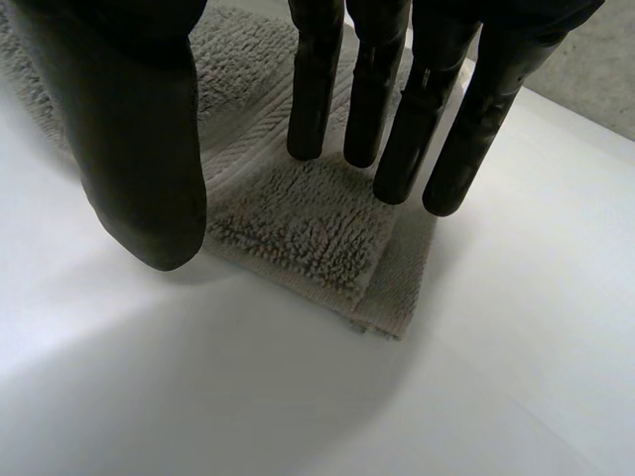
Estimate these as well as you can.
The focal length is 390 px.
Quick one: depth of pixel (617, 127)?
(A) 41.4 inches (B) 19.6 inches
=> B
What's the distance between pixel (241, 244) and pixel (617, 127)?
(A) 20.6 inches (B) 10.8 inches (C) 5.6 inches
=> A
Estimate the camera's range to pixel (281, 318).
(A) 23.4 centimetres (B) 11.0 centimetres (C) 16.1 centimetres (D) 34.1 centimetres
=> A
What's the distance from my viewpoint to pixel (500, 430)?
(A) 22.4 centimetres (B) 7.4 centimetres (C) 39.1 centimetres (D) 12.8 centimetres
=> A
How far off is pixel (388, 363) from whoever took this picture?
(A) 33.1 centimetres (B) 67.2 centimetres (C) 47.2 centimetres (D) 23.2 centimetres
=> D
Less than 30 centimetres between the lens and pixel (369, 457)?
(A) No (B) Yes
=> B
